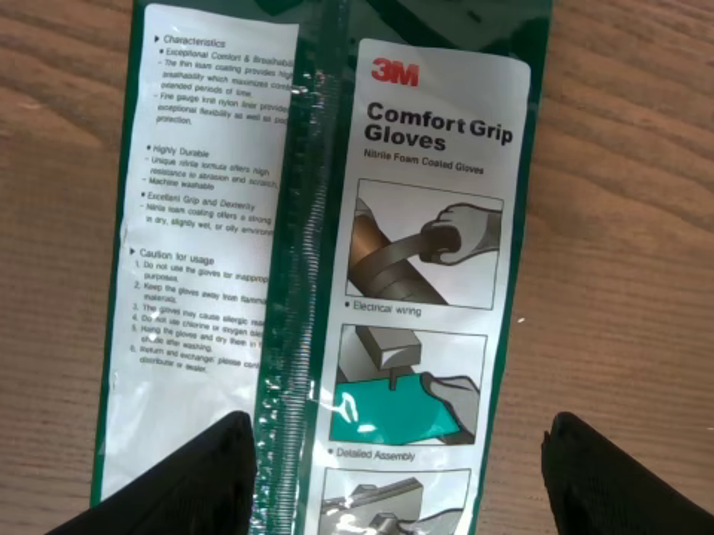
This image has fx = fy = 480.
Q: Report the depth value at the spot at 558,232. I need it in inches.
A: Approximately 7.0 in.
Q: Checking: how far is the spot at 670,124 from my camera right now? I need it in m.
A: Approximately 0.178 m.
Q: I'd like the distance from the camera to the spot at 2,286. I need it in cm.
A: Approximately 17.2 cm.
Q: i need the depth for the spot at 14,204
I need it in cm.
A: Approximately 17.1 cm.
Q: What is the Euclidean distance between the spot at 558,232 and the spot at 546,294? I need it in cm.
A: Approximately 2.4 cm.
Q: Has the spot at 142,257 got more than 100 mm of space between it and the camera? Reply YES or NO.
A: YES.
